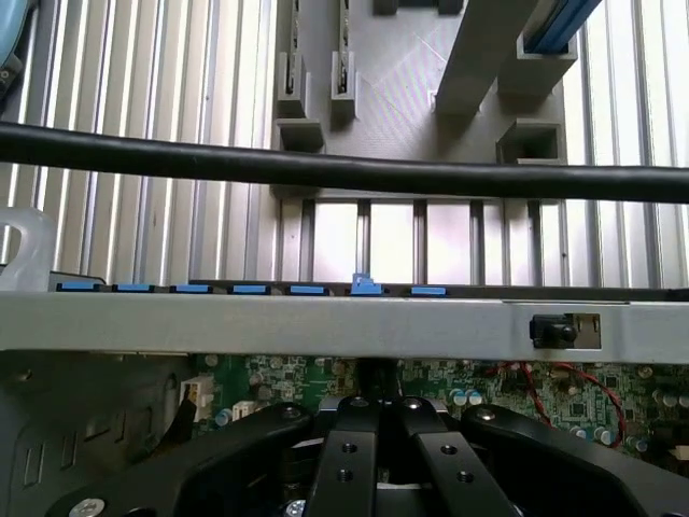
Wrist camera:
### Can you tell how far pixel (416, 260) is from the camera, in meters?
Estimated at 0.293 meters.

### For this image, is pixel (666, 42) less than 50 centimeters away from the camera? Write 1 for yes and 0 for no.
1

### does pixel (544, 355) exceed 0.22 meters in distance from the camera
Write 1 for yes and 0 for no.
0

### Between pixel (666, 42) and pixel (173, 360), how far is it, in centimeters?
Roughly 41.1 centimeters.

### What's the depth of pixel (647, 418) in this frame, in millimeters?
Roughly 254 millimeters from the viewpoint.

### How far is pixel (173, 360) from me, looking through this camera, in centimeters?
Looks like 25.7 centimeters.

